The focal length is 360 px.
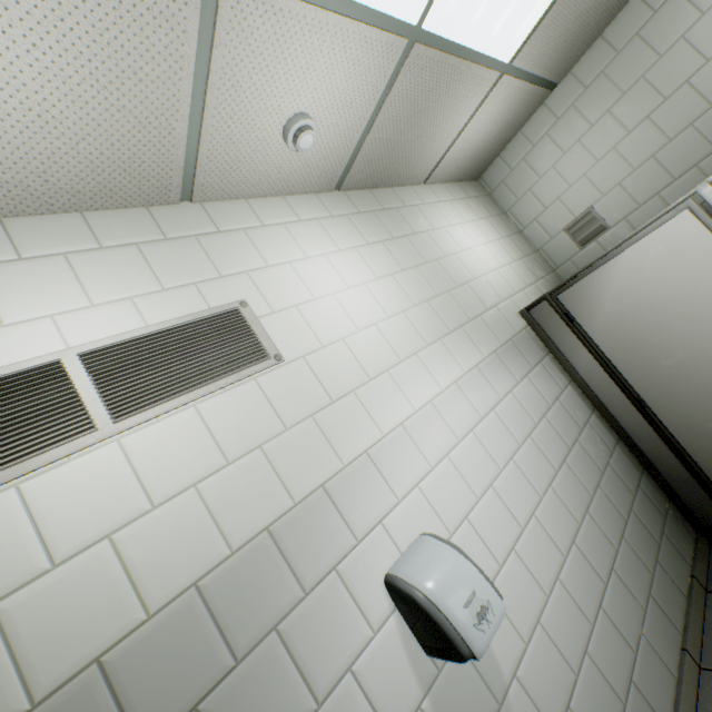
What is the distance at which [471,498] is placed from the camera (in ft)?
5.46

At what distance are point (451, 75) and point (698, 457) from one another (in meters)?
2.70

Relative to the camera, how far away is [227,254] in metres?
1.69

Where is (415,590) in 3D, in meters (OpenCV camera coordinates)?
(0.20, 0.79, 1.20)

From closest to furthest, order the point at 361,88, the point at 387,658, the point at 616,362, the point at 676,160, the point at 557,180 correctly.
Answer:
1. the point at 387,658
2. the point at 361,88
3. the point at 616,362
4. the point at 676,160
5. the point at 557,180

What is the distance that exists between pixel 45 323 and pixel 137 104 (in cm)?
82

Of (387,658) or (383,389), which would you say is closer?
(387,658)

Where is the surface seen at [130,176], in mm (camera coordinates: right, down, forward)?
(-910, -726, 1438)

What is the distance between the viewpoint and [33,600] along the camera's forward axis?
89 cm

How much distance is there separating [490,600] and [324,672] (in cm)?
58

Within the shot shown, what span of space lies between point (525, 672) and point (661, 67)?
12.3 feet

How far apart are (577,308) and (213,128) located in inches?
90.2

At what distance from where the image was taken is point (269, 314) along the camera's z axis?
64.3 inches

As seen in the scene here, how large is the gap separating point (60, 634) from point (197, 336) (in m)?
0.93

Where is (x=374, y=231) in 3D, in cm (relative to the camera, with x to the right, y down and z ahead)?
(12, -81, 233)

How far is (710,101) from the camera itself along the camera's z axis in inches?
94.9

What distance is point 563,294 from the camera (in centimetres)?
234

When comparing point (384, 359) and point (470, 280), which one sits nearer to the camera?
point (384, 359)

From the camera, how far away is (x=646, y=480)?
2.42 meters

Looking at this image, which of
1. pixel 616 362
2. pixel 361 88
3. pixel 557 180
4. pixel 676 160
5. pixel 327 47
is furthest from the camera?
pixel 557 180

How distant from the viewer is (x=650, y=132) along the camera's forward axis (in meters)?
2.66

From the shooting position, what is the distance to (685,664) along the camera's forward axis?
1.76 metres
